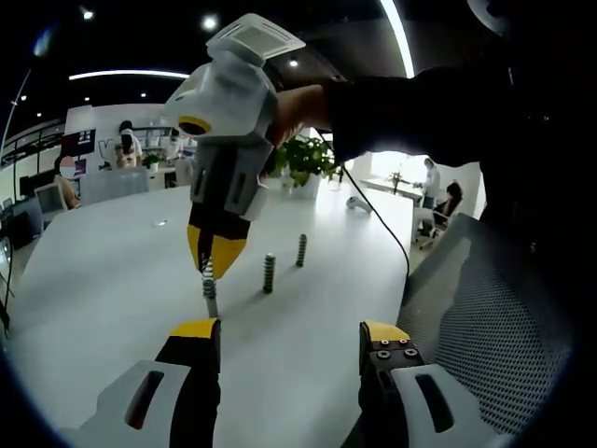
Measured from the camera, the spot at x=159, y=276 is 0.260 m away.
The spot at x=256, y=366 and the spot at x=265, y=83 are 0.249 m apart.
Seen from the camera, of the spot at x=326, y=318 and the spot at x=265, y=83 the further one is the spot at x=326, y=318.
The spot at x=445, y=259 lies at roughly 0.266 m from the camera.
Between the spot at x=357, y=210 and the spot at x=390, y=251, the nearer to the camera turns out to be the spot at x=390, y=251.
